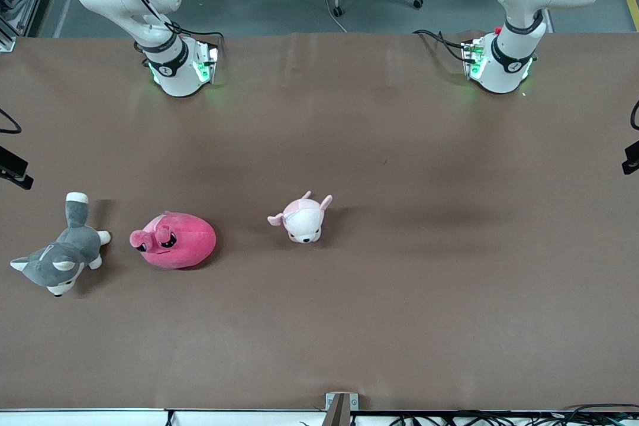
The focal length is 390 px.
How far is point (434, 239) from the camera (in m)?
1.105
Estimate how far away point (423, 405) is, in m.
0.956
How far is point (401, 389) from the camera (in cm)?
96.9
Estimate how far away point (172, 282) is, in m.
1.077
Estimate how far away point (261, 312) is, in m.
1.044
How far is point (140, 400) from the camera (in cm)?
97.2
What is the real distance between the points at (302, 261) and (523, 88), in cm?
91.2
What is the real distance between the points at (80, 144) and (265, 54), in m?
0.667
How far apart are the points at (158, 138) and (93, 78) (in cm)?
34.9
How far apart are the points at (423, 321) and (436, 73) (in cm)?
81.4
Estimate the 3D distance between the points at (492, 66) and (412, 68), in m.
0.253
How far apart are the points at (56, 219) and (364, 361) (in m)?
0.967
